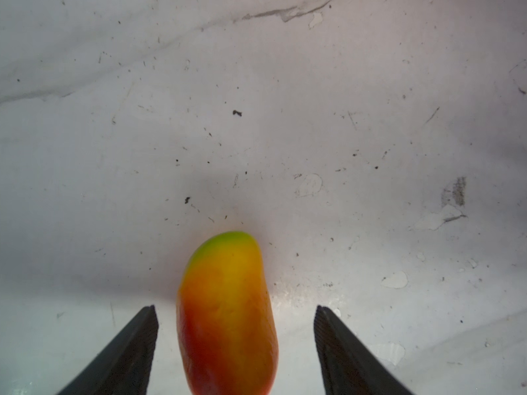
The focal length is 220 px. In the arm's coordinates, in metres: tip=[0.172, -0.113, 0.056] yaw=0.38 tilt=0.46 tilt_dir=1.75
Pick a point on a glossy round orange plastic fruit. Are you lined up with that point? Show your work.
Glossy round orange plastic fruit: at (227, 332)
Spot straight below the gripper: (237, 323)
Offset right in the image ≈ -0.004 m
Offset up in the image ≈ -0.003 m
Image right, in the arm's axes = (cos(yaw), sin(yaw)) = (cos(0.38), sin(0.38)) = (0.929, 0.371)
Image up, in the arm's axes = (-sin(yaw), cos(yaw)) = (-0.371, 0.929)
Move = offset right × image right + offset up × image up = -0.004 × (0.929, 0.371) + (-0.003) × (-0.371, 0.929) = (-0.003, -0.004) m
Target = tip + move = (0.172, -0.113) + (-0.003, -0.004) = (0.169, -0.117) m
Distance to move = √((-0.003)² + (-0.004)²) = 0.005 m
Lined up (within 0.02 m)? 0.005 < 0.02, so yes
